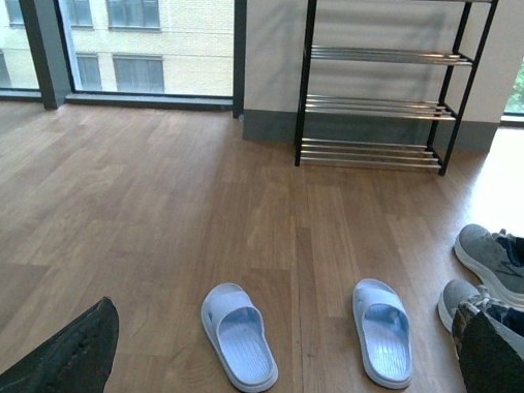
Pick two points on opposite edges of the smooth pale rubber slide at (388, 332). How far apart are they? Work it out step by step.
Actual size ≈ 9.3 cm
Endpoints: (359, 338), (409, 328)
Apparent size = √((409 - 359)² + (338 - 328)²) = 51 px
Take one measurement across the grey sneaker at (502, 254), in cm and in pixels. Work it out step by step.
Actual size ≈ 12.0 cm
Endpoints: (490, 290), (510, 234)
Apparent size = √((510 - 490)² + (290 - 234)²) = 59 px
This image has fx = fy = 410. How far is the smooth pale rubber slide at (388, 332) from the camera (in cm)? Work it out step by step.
Depth = focal length × actual size / apparent size = 410 × 9.3 / 51 = 74.8 cm
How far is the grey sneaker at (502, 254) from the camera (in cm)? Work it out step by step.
Depth = focal length × actual size / apparent size = 410 × 12.0 / 59 = 83.4 cm
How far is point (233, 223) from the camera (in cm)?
105.9
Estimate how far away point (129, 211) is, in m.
1.111
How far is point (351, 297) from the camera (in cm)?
83.5
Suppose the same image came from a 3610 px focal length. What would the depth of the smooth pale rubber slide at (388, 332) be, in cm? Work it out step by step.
Depth = focal length × actual size / apparent size = 3610 × 9.3 / 51 = 658.3 cm
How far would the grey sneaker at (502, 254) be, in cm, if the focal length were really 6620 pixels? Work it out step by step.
Depth = focal length × actual size / apparent size = 6620 × 12.0 / 59 = 1346.4 cm
